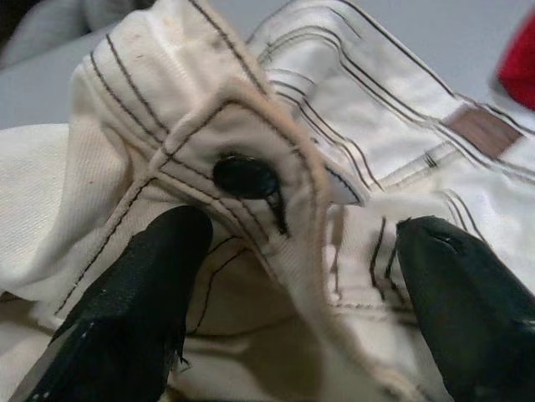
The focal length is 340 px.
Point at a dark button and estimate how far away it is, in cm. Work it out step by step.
Pixel: (244, 177)
Edges: (213, 172), (276, 181)
Size in the image = √((276 − 213)² + (181 − 172)²) = 64 px
True size ≈ 1.5 cm
Depth = focal length × true size ÷ size in the image = 340 × 1.5 ÷ 64 = 8.0 cm
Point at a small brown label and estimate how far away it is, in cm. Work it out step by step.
Pixel: (481, 130)
Edges: (457, 110), (507, 148)
Size in the image = √((507 − 457)² + (148 − 110)²) = 63 px
True size ≈ 3.7 cm
Depth = focal length × true size ÷ size in the image = 340 × 3.7 ÷ 63 = 20.0 cm
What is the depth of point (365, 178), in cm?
19.0
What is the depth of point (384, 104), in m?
0.217
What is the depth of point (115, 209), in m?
0.099
